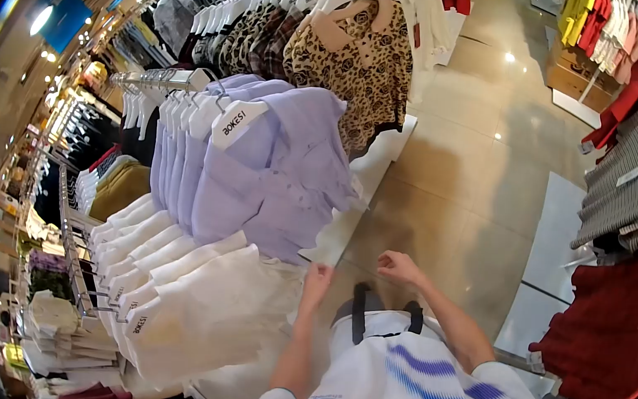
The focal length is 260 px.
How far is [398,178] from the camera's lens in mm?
1661

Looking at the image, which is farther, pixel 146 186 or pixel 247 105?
pixel 146 186

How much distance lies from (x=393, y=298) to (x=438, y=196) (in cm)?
72.4

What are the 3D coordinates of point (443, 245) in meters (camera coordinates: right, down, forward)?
(0.744, 0.276, 1.393)

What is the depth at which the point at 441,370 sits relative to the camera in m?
0.28

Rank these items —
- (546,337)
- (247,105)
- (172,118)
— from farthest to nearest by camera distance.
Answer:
(546,337) → (172,118) → (247,105)

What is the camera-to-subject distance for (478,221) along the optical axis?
1401 millimetres

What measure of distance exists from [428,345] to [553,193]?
1657mm

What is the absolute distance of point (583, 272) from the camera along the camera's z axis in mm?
529

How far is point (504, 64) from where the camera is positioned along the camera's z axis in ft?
6.36

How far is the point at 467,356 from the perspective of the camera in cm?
35.3

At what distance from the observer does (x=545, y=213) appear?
1.22m

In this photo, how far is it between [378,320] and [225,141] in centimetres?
51.2

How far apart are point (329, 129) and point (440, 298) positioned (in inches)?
18.33

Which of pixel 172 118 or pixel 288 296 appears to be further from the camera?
pixel 288 296

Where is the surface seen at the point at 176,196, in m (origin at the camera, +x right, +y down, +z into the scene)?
(-0.296, -0.009, 0.471)

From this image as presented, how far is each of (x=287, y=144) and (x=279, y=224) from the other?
9.23 inches

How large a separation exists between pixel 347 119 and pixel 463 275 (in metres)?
1.12

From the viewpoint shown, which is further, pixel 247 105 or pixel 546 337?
pixel 546 337

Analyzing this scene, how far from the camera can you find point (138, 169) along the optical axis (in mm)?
631

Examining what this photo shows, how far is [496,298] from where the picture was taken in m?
1.16

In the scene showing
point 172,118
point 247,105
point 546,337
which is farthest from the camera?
point 546,337

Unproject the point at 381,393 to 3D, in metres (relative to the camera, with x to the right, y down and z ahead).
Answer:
(0.070, 0.242, 0.245)
